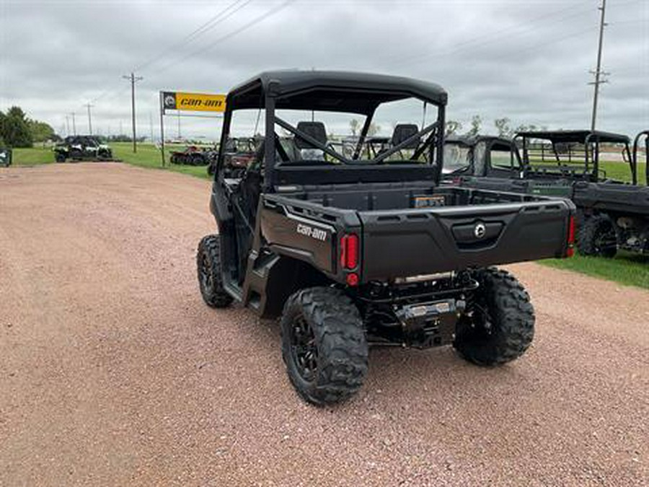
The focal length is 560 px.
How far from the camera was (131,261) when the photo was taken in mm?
7430

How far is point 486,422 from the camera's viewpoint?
3357 millimetres

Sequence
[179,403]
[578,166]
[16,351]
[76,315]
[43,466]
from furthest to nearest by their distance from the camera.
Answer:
1. [578,166]
2. [76,315]
3. [16,351]
4. [179,403]
5. [43,466]

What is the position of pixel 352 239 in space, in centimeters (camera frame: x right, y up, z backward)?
(15, 2, -291)

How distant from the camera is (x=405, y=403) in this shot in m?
3.59

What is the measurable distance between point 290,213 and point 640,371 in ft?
9.47

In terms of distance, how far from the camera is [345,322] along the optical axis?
11.0 feet

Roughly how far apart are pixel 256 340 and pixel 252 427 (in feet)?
4.60

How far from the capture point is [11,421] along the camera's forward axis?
10.9ft

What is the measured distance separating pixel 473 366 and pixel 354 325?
4.17ft

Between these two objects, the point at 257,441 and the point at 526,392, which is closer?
the point at 257,441

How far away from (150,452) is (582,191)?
24.8 ft

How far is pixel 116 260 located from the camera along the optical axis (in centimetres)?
748

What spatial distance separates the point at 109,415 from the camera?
11.2 ft

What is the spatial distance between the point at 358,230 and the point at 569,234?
1.60 meters

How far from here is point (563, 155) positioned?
11305mm

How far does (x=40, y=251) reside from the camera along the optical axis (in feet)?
26.2

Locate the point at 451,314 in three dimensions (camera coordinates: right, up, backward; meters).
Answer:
(0.80, -0.45, -3.54)

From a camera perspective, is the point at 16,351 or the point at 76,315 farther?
the point at 76,315

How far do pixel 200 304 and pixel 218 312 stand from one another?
1.13 feet

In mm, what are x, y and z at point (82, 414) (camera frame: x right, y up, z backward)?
(-1483, -1048, -3416)

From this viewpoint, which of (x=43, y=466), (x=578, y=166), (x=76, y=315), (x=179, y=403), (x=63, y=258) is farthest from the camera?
(x=578, y=166)

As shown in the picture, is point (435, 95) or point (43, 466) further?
point (435, 95)
